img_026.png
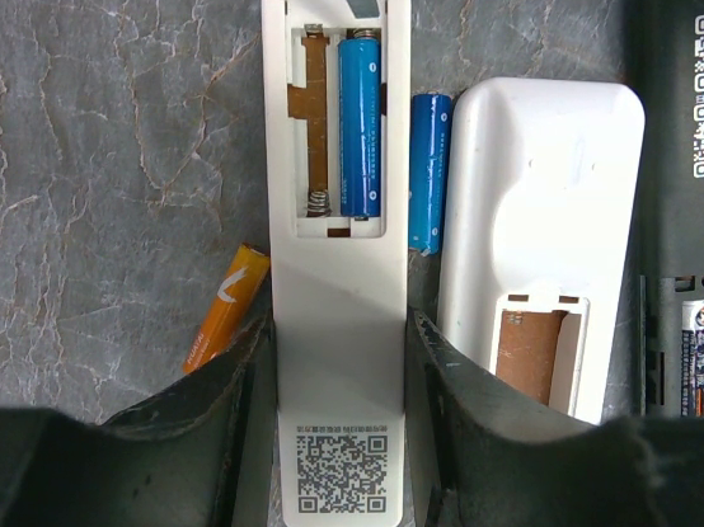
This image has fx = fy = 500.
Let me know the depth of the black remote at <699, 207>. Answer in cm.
13.3
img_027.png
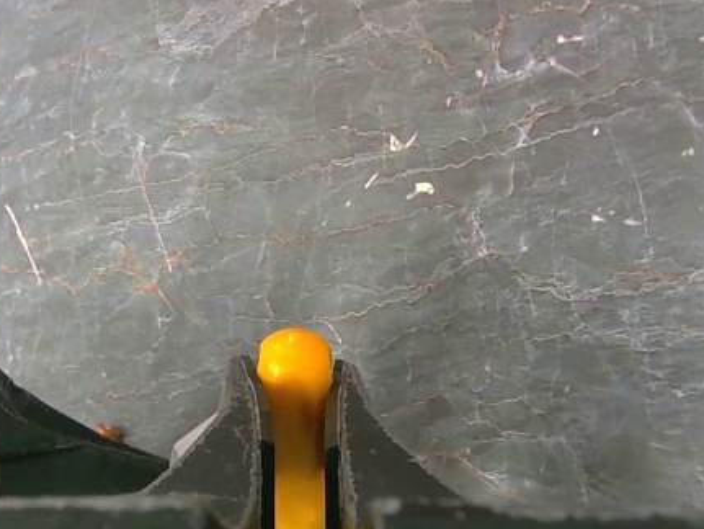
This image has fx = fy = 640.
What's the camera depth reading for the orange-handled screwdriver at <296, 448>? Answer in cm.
13.1
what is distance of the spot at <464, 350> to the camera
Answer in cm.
22.2
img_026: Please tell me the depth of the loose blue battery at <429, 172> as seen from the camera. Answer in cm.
13.2
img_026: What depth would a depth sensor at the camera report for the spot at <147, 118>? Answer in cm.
14.0
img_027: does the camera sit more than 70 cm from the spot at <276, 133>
No.
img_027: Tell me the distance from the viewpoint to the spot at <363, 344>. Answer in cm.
23.8
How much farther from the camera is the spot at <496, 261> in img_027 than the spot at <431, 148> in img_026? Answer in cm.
9.6
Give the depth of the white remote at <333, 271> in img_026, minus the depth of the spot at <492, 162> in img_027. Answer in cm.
-11.5
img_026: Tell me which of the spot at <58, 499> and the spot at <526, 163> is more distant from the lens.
spot at <526, 163>
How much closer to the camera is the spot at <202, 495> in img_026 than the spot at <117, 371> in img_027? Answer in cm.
22.2
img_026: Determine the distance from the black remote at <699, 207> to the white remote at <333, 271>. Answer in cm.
10.0
